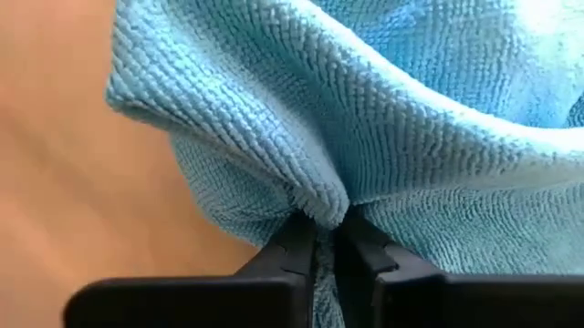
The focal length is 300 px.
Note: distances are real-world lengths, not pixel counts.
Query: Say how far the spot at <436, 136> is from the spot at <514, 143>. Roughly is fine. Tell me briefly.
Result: Around 1in, point to point.
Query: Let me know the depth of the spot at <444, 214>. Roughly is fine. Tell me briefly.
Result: About 4in from the camera.
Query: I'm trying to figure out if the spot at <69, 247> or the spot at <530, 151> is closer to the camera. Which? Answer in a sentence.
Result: That would be the spot at <530, 151>.
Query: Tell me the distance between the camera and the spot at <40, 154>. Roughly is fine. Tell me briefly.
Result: Depth: 4in.
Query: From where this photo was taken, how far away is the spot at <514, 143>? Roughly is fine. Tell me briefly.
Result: 3in, roughly.
